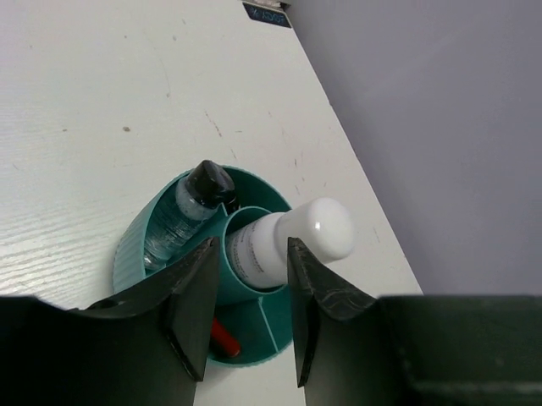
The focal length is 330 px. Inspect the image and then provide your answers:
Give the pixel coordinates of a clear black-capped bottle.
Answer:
[188,206]

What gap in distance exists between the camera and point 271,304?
0.262 m

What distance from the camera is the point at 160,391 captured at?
0.073m

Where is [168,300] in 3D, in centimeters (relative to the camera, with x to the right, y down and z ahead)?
(-2.2, 2.2, 7.7)

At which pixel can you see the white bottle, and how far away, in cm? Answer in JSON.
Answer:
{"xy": [315, 227], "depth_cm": 16.9}

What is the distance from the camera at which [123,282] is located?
8.83 inches

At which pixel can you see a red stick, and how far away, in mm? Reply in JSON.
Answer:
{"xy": [223, 335], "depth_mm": 225}

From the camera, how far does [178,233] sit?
23.7 centimetres

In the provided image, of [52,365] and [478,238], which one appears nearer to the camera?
[52,365]

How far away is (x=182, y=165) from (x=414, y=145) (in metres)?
0.406

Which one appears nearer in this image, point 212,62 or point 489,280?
point 212,62

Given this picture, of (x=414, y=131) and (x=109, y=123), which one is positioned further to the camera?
(x=414, y=131)

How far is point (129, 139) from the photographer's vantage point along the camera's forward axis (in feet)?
1.077

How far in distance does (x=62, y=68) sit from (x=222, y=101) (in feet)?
0.593

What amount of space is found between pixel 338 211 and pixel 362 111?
48.5 cm

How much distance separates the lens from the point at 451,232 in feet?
1.823

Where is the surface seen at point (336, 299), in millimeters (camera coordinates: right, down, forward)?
(17, 22, 78)

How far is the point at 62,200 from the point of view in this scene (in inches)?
10.66

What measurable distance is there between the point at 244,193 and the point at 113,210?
0.117m

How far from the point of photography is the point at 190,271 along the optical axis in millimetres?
99
